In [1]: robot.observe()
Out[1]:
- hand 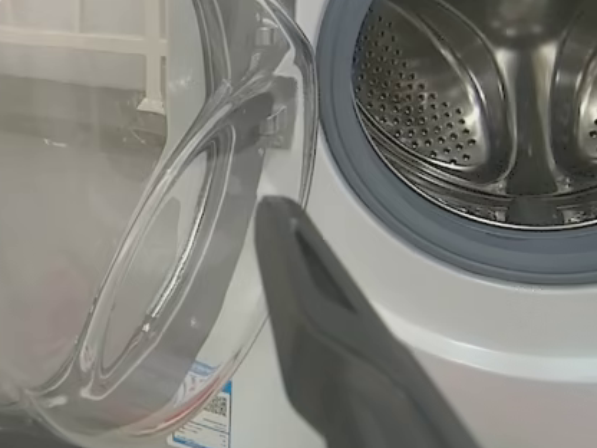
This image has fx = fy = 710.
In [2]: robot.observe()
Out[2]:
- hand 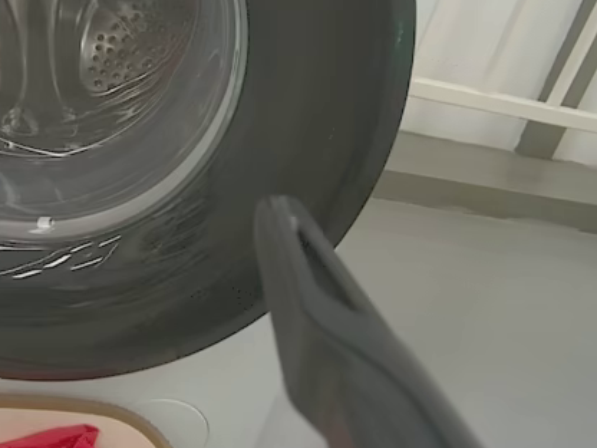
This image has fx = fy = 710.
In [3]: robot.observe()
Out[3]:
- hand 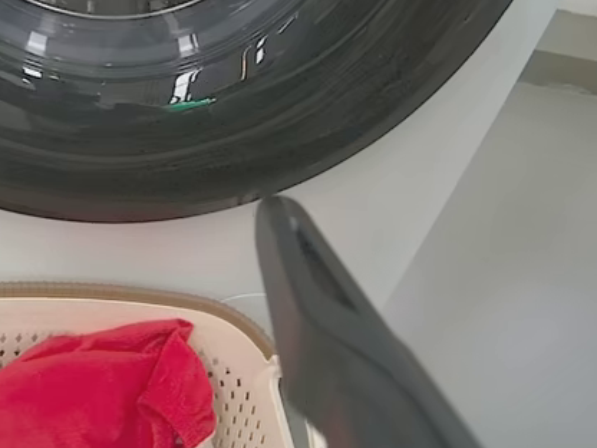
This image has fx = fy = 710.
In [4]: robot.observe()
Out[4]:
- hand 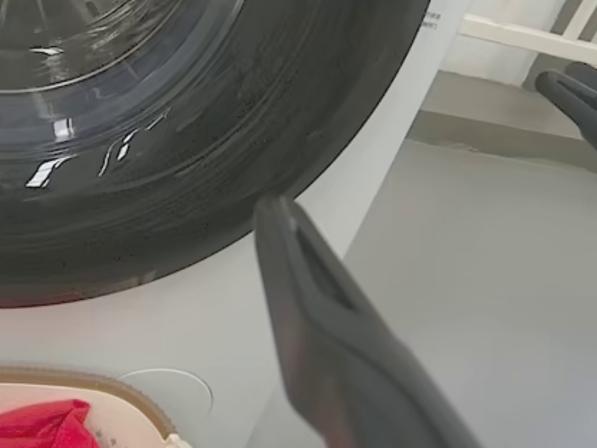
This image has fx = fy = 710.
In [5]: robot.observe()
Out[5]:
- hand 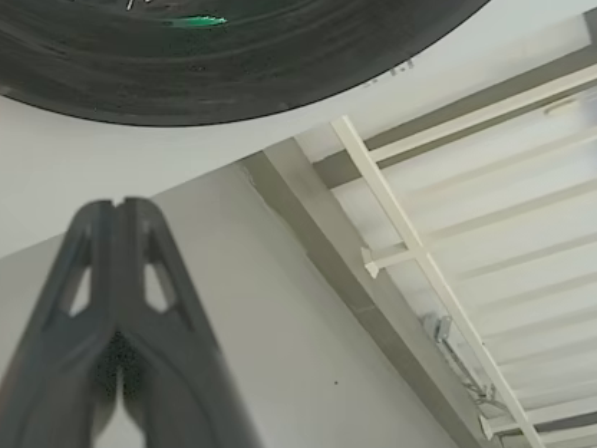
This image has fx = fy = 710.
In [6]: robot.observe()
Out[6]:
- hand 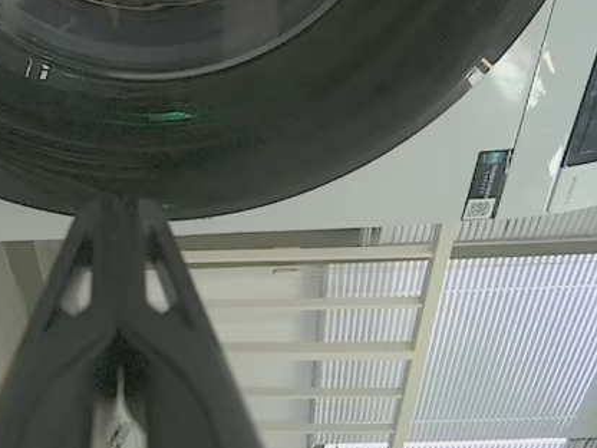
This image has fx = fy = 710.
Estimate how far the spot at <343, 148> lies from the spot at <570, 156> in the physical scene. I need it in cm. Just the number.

18.8

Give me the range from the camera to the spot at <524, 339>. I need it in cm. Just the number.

218.9

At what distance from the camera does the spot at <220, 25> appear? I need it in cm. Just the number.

42.2

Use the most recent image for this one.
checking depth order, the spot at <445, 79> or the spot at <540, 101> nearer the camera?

spot at <445, 79>

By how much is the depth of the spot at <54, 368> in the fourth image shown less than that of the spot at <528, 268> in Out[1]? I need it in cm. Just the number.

8.4

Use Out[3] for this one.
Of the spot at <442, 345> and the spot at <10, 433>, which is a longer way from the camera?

spot at <442, 345>

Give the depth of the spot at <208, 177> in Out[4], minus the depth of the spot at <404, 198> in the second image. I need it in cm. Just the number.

-117.8

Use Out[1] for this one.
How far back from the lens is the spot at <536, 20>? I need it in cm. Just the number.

85.7

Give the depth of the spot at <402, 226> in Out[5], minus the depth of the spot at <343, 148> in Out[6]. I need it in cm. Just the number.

153.7

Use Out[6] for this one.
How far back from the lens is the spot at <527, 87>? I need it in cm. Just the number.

48.8

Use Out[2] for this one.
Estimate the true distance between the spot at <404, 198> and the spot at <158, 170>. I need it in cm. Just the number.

113.6

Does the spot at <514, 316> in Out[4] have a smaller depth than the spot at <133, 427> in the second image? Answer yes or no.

no

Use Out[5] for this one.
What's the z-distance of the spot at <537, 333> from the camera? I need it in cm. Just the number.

243.8

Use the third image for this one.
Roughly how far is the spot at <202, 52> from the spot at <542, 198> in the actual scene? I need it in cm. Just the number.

76.5

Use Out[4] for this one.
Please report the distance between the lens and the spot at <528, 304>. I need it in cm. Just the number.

111.8

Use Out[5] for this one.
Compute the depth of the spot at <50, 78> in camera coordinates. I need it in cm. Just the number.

42.5

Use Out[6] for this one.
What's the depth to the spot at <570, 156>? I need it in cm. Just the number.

54.2

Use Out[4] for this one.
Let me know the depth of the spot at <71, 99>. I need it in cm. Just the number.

43.1

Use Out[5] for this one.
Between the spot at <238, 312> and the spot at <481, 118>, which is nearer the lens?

spot at <238, 312>

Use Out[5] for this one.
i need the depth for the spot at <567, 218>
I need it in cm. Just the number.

204.3

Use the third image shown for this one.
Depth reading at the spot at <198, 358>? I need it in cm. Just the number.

55.2

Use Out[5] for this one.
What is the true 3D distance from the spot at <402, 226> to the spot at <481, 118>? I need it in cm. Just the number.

35.8

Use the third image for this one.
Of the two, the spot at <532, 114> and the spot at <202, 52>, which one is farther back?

spot at <532, 114>

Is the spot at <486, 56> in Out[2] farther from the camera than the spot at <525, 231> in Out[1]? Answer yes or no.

yes

